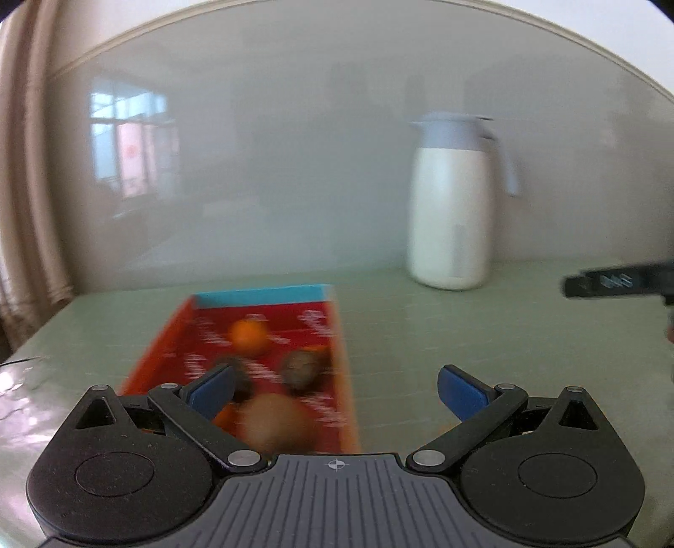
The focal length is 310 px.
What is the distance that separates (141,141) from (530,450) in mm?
661

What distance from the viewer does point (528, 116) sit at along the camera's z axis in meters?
0.467

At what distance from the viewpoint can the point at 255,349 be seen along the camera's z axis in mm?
317

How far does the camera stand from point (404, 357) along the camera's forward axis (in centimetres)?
32.1

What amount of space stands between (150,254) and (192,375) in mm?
370

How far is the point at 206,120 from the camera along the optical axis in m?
0.461

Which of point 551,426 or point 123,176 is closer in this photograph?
point 551,426

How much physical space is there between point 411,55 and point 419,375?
514 millimetres

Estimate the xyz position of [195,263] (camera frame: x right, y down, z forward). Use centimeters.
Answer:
(-27.1, -5.2, 55.9)

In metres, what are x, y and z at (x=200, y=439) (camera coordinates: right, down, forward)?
(-0.033, 0.036, 0.066)

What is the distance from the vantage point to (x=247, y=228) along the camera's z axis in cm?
54.0

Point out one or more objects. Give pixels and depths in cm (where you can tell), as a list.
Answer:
- beige curtain (25, 169)
- shallow red box (168, 337): 27.7 cm
- large tan fruit (274, 426): 19.0 cm

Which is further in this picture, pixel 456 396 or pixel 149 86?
pixel 149 86

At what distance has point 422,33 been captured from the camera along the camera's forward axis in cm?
41.0

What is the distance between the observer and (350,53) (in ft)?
1.401

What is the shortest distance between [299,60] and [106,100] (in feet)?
1.312

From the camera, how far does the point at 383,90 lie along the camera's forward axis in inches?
17.97

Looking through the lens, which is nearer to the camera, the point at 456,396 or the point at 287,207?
the point at 456,396
